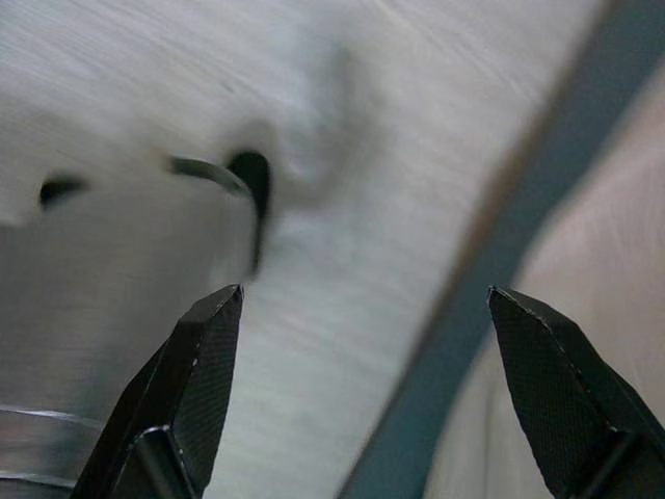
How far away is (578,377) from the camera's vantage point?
0.245 feet

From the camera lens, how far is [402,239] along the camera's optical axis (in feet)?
2.035

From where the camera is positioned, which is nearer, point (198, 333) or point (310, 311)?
point (198, 333)

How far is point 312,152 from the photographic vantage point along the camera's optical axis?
57.2 cm

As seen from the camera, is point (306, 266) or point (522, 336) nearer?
point (522, 336)

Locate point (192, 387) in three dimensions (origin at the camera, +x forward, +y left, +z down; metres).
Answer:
(0.074, 0.025, 0.026)

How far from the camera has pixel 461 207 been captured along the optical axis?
0.619 m

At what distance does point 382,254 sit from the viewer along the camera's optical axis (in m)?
0.622

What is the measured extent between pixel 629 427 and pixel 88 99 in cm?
62.3

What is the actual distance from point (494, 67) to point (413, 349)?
0.433m

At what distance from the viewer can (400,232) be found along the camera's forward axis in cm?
61.7

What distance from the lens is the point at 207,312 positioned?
0.090m

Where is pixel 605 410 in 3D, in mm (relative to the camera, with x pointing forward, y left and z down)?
(69, -45, 28)

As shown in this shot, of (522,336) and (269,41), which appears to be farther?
(269,41)

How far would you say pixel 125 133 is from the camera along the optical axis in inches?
21.50

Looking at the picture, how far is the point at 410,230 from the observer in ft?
2.028

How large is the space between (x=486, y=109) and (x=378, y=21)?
190 mm

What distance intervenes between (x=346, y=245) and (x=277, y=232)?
100mm

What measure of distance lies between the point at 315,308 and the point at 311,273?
54mm

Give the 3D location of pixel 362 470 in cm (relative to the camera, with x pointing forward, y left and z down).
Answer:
(73.1, -5.1, 39.9)

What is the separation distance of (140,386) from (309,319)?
0.565 metres
